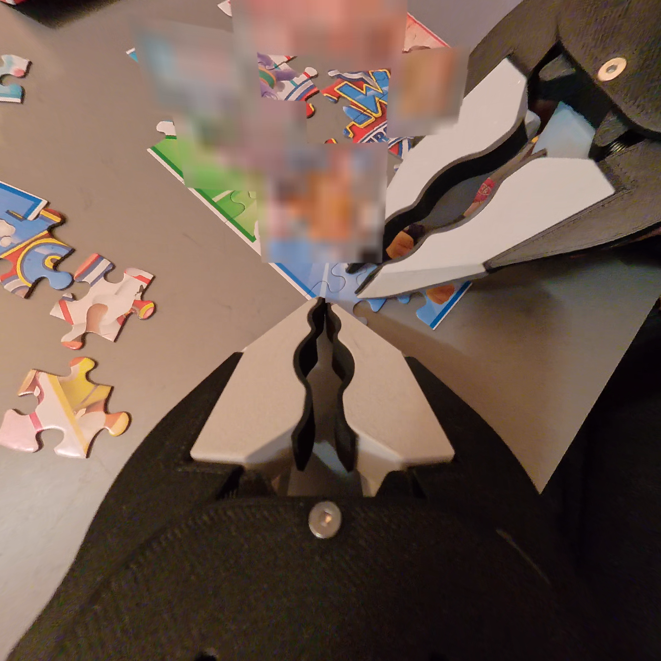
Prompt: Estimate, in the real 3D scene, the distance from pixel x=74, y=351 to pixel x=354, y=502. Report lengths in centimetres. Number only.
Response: 15.6

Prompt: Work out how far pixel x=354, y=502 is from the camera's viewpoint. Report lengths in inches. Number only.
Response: 2.1

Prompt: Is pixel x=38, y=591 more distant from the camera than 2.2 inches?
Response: Yes.

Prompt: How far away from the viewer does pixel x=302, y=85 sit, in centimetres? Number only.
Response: 19.1

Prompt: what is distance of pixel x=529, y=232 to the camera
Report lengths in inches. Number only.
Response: 3.9

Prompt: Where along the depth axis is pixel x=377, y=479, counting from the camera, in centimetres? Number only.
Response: 7.3

